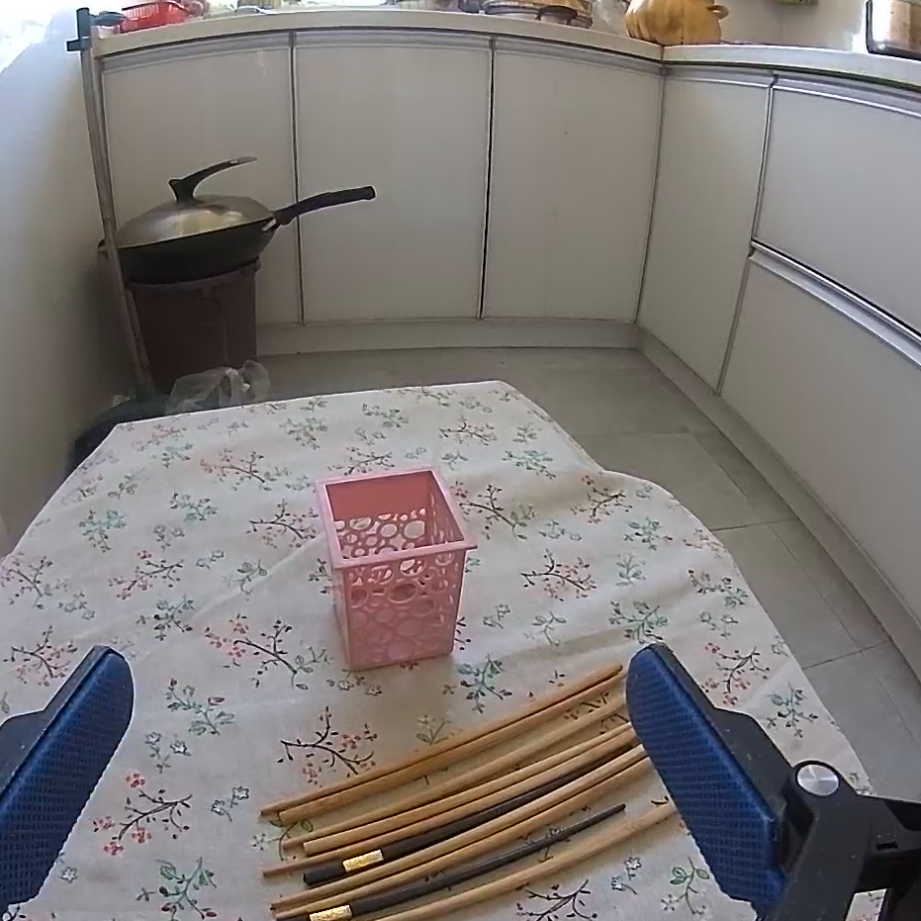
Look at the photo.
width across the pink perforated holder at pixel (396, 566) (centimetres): 7
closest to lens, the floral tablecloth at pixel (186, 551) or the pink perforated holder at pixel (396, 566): pink perforated holder
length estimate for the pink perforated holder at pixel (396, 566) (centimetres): 12
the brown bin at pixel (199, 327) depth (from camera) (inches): 41
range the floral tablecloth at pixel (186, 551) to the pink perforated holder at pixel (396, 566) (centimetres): 21
